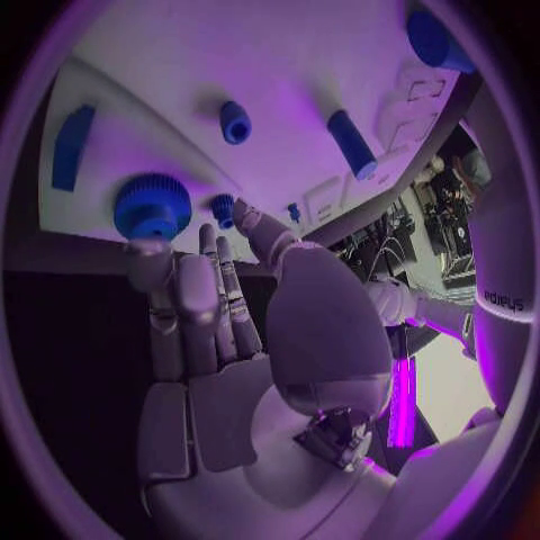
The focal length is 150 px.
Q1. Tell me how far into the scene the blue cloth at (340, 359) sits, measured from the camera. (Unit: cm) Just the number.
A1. Not in the image.

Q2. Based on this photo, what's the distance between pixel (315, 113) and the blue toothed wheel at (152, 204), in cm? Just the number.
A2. 11.6

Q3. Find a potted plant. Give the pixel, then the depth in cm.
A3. Not in frame.

